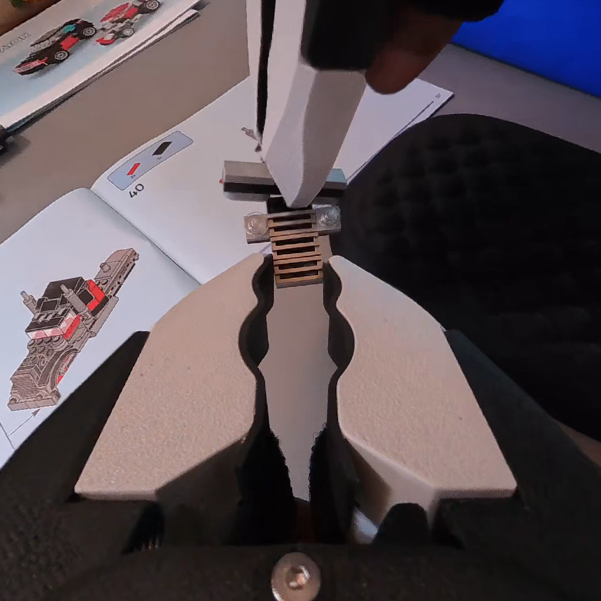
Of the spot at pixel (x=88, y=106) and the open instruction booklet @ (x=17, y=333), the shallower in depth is the open instruction booklet @ (x=17, y=333).
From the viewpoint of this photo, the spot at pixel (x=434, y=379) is 3.2 inches away.
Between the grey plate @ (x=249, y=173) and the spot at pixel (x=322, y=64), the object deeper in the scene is the grey plate @ (x=249, y=173).
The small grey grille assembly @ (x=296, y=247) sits 5.4 inches from the camera.
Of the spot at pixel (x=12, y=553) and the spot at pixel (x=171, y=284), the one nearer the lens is the spot at pixel (x=12, y=553).
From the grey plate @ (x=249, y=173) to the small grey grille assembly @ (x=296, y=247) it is 1.1 inches.
